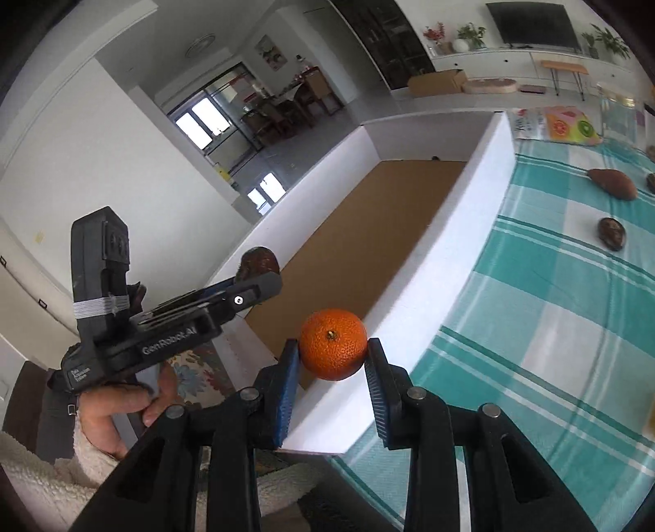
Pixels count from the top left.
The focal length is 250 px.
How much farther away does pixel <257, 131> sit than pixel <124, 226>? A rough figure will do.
413 centimetres farther.
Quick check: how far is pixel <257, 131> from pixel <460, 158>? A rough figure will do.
Around 515 centimetres.
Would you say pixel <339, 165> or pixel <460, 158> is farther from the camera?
I think pixel <339, 165>.
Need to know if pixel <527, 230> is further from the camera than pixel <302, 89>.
no
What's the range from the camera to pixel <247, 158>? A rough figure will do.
It's about 457 centimetres away.
